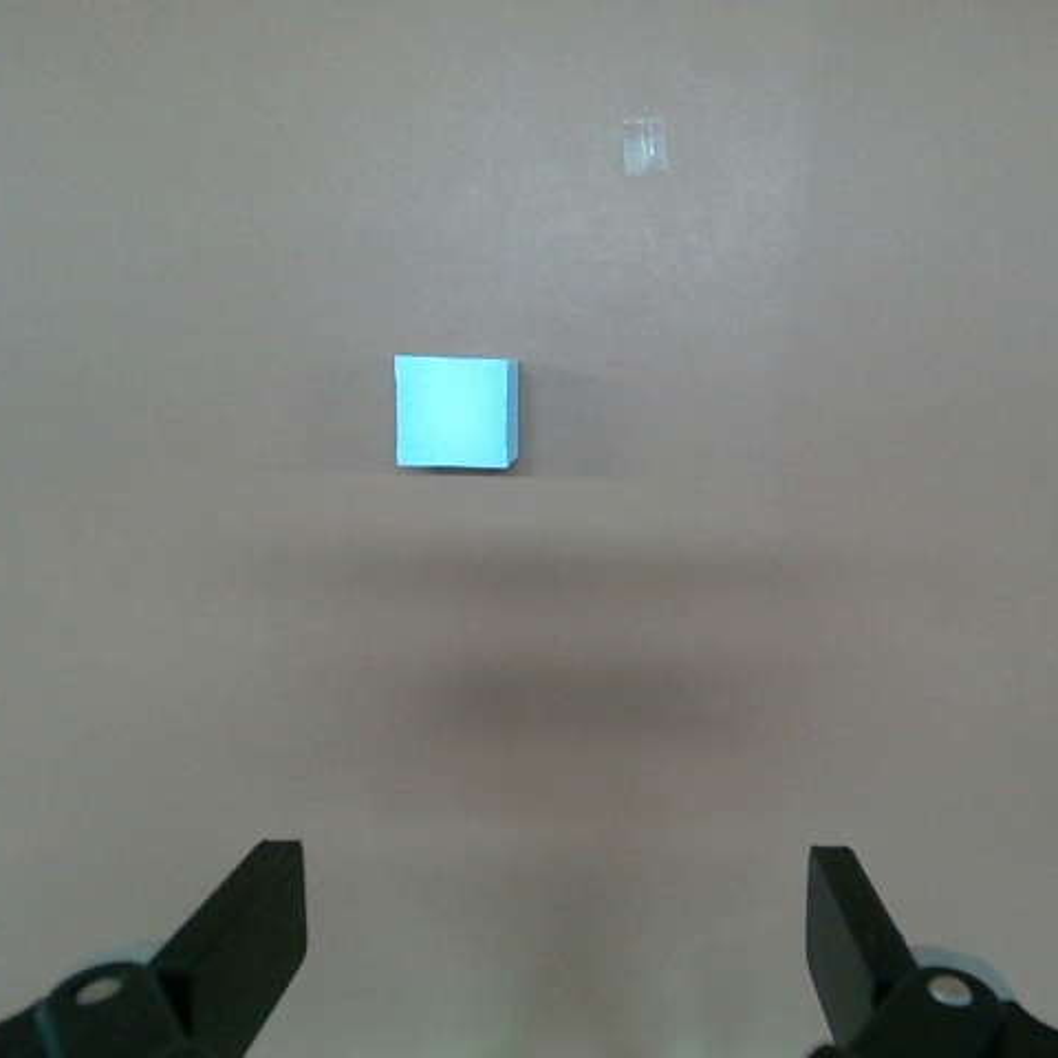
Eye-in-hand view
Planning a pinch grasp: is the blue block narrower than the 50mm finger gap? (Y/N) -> N
